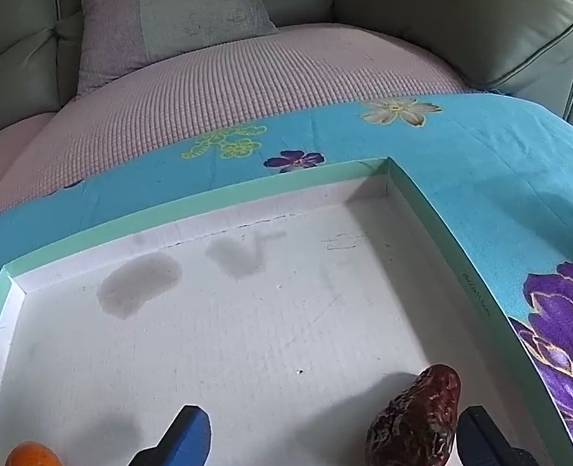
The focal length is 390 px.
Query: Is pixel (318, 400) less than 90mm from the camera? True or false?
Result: False.
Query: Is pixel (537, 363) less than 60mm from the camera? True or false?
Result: False.
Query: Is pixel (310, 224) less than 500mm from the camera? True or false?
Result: True.
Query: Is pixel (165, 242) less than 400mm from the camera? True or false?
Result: True.
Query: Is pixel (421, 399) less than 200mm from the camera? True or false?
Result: True.
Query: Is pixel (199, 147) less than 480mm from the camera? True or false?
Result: True.
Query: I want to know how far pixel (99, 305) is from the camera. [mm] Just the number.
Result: 225
